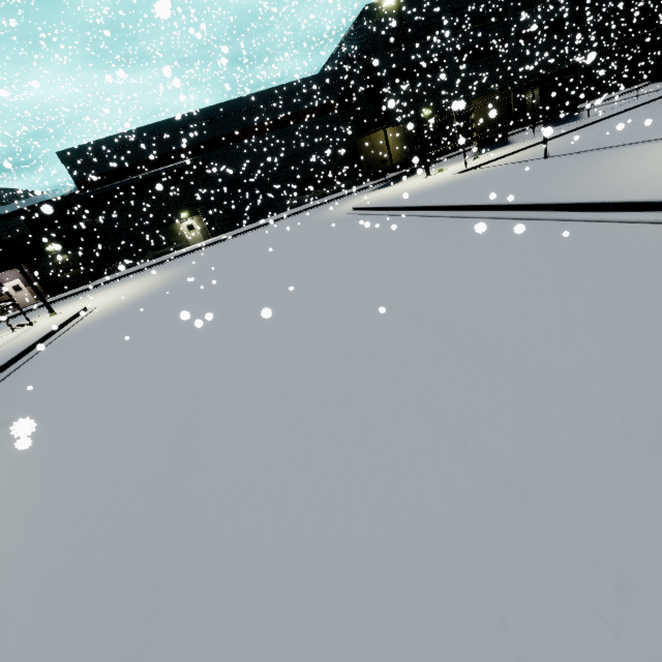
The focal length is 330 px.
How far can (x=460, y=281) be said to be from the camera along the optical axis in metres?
5.93

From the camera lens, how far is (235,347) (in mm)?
6535

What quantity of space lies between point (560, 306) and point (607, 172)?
22.9 ft

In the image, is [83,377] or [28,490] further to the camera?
[83,377]

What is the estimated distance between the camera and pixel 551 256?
5711 millimetres

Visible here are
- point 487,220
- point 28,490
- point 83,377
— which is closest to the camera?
point 28,490

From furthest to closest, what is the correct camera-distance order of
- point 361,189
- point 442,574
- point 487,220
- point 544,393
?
1. point 361,189
2. point 487,220
3. point 544,393
4. point 442,574

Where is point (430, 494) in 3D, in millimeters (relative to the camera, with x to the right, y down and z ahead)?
(775, 1272, 2568)

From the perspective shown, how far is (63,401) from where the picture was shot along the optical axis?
683cm

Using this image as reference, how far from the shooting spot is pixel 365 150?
26000mm

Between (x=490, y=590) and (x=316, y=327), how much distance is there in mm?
4645

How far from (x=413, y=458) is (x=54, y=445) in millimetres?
5649

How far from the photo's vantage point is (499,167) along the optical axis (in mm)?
16438

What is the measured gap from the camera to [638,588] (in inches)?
69.3

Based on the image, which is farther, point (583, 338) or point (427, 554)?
point (583, 338)

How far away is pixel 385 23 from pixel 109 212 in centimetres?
3297

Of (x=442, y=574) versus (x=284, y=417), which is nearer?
(x=442, y=574)

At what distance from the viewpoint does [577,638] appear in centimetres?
166

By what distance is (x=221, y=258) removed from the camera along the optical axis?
1955cm

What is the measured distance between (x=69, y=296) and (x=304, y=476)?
3245 centimetres

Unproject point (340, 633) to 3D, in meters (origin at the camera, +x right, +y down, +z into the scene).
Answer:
(0.06, 1.81, 1.98)

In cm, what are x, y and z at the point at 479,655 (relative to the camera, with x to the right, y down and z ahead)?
(77, 168, 171)

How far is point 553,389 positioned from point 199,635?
344cm
